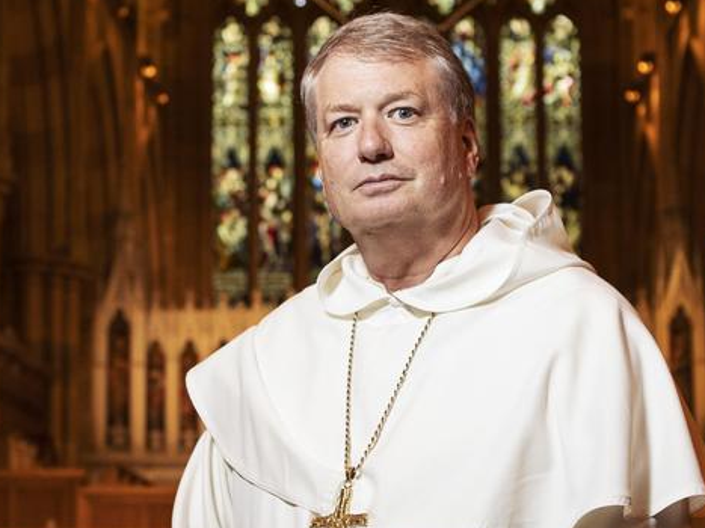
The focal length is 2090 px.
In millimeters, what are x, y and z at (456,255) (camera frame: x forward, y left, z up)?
(2675, -133, 11)

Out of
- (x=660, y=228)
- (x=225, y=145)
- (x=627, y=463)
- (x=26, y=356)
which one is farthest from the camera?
(x=225, y=145)

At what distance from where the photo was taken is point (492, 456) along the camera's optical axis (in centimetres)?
243

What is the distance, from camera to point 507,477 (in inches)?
95.1

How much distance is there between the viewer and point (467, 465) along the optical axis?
245cm

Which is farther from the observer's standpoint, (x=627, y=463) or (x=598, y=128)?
(x=598, y=128)

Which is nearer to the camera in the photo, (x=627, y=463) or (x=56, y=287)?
(x=627, y=463)

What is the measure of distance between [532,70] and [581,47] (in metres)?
0.79

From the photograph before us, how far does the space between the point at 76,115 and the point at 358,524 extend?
21.5 m

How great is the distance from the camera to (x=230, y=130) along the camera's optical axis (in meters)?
30.3

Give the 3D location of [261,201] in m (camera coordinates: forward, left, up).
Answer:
(30.00, 1.30, 0.90)

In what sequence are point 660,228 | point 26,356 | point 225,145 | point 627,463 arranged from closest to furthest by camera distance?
point 627,463 → point 26,356 → point 660,228 → point 225,145

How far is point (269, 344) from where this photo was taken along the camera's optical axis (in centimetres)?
279

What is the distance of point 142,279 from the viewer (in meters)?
25.6

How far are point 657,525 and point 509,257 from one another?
1.28 feet

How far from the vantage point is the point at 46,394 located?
73.6ft

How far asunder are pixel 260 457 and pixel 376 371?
0.61ft

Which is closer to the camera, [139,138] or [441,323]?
[441,323]

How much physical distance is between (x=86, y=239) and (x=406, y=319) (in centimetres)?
2201

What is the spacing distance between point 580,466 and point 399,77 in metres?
0.57

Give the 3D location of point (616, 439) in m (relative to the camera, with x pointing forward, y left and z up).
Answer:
(2.37, -0.30, -0.20)

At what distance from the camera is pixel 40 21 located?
73.7ft

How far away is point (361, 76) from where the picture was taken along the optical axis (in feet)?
8.62
